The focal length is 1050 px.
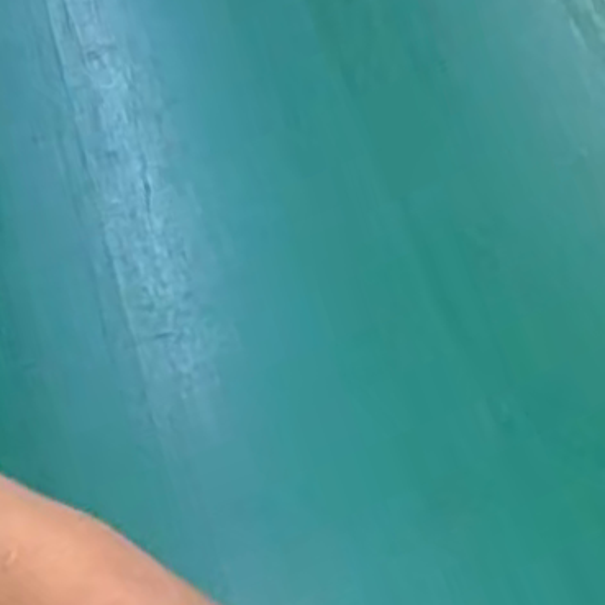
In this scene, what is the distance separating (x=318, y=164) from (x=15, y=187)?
0.109 metres

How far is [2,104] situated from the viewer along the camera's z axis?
0.394 m

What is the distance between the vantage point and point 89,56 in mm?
398

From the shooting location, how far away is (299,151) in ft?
1.246

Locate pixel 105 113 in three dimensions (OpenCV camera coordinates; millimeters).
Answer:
(-72, -69, 383)

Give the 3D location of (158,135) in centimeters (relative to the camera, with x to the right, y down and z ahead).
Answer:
(-5.2, -6.1, 37.8)

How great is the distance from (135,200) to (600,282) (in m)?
0.163

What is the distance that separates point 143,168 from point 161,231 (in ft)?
0.094

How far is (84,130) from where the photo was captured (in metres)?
0.379

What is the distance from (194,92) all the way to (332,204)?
0.073 metres

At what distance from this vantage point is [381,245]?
1.194ft

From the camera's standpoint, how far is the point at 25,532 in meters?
0.223

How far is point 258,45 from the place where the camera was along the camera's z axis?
41.1cm

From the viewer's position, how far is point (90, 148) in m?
0.375

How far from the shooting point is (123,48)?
0.404m

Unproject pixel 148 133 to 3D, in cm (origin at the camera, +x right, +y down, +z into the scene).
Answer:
(-5.6, -6.1, 37.8)
